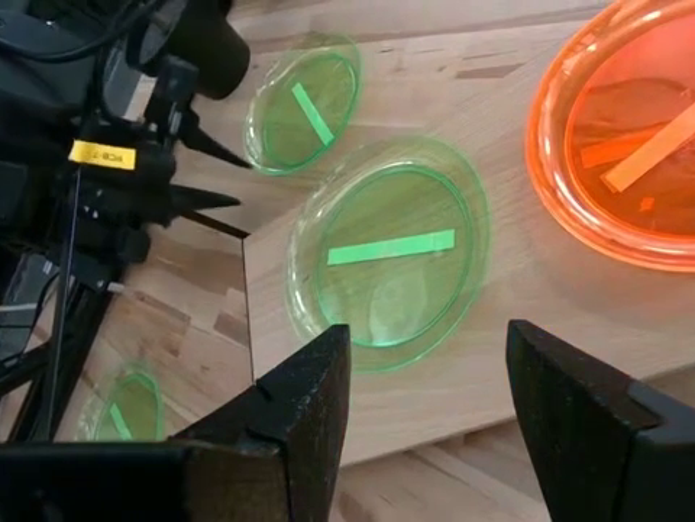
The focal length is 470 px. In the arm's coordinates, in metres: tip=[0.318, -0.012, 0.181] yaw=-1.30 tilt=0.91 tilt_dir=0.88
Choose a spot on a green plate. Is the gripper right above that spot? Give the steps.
Green plate: pixel (391, 234)
Spot straight below the gripper: (596, 388)
Error right in the image ≈ -0.113 m
Error up in the image ≈ 0.105 m
Image right, in the arm's axes = (cos(yaw), sin(yaw)) = (cos(-1.30), sin(-1.30)) = (0.267, -0.964)
Image up, in the arm's axes = (-sin(yaw), cos(yaw)) = (0.964, 0.267)
Move = error right × image right + error up × image up = -0.113 × (0.267, -0.964) + 0.105 × (0.964, 0.267) = (0.071, 0.137) m
Target = tip + move = (0.318, -0.012) + (0.071, 0.137) = (0.389, 0.125) m
Distance to move = √(0.071² + 0.137²) = 0.154 m
Lined up (within 0.02 m)? 0.154 ≥ 0.02, so no
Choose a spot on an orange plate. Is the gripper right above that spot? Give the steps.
Orange plate: pixel (684, 144)
Spot straight below the gripper: (596, 388)
Error right in the image ≈ 0.058 m
Error up in the image ≈ 0.113 m
Image right, in the arm's axes = (cos(yaw), sin(yaw)) = (cos(-1.30), sin(-1.30)) = (0.267, -0.964)
Image up, in the arm's axes = (-sin(yaw), cos(yaw)) = (0.964, 0.267)
Move = error right × image right + error up × image up = 0.058 × (0.267, -0.964) + 0.113 × (0.964, 0.267) = (0.124, -0.026) m
Target = tip + move = (0.318, -0.012) + (0.124, -0.026) = (0.442, -0.038) m
Distance to move = √(0.124² + (-0.026)²) = 0.127 m
Lined up (within 0.02 m)? 0.127 ≥ 0.02, so no
